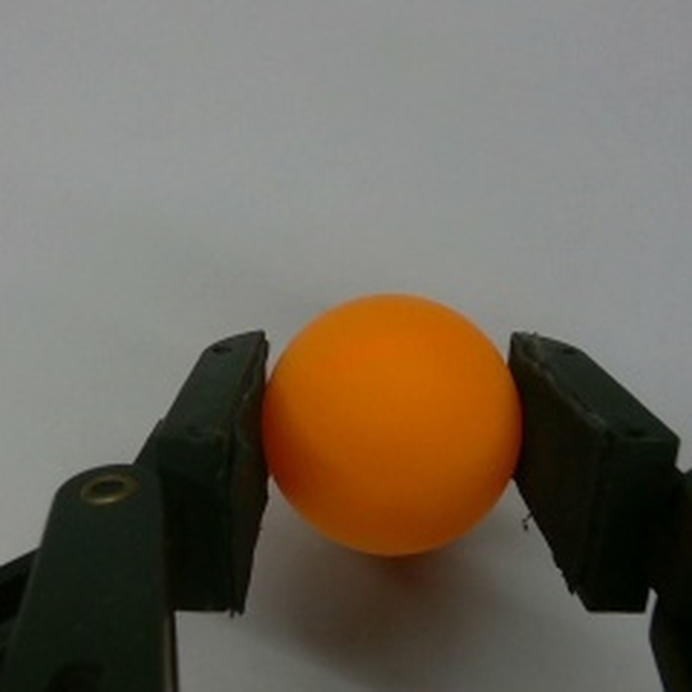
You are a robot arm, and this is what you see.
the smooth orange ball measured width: 3.4 cm.
